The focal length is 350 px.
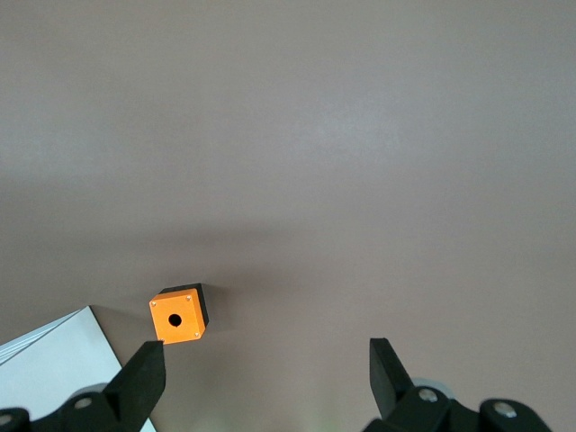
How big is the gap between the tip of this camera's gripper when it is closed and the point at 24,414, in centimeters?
9.2

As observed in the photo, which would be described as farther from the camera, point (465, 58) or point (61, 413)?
point (465, 58)

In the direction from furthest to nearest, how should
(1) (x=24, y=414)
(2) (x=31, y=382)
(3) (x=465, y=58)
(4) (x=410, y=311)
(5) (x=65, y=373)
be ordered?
(4) (x=410, y=311) → (3) (x=465, y=58) → (5) (x=65, y=373) → (2) (x=31, y=382) → (1) (x=24, y=414)

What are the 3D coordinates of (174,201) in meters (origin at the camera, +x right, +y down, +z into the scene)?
(-0.201, -0.028, 0.604)

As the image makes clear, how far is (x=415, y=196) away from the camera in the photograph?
0.598 meters

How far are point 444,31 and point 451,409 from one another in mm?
617

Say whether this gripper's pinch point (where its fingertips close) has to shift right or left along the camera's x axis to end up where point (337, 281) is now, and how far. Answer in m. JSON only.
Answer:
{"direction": "right", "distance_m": 0.096}

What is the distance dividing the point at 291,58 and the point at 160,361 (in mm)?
535

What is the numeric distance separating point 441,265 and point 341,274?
0.178m

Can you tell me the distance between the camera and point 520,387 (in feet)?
2.120

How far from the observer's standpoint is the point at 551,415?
25.71 inches

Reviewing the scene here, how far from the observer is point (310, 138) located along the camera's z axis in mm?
586

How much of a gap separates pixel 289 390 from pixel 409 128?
1.706ft

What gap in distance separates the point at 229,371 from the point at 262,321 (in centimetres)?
11.7

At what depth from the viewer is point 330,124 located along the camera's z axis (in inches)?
22.95

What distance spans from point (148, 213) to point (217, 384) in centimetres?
34.3

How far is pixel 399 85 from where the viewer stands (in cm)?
57.3

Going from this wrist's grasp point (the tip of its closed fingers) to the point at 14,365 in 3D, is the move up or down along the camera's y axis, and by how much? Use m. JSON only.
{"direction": "down", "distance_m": 0.130}

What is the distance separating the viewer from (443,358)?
64.0 centimetres

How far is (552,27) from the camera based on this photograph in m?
0.557

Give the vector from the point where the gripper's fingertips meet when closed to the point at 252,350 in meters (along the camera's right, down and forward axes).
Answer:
(-0.059, 0.186, 0.477)

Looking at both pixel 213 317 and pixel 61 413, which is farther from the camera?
pixel 213 317

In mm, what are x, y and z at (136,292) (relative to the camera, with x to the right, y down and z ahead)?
(-278, 135, 627)

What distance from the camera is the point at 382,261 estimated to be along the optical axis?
61.5 cm

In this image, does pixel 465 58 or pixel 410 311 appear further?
pixel 410 311

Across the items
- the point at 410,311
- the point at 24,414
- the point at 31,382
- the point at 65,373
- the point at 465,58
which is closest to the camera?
the point at 24,414

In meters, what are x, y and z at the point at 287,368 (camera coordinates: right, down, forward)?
(-0.005, 0.281, 0.646)
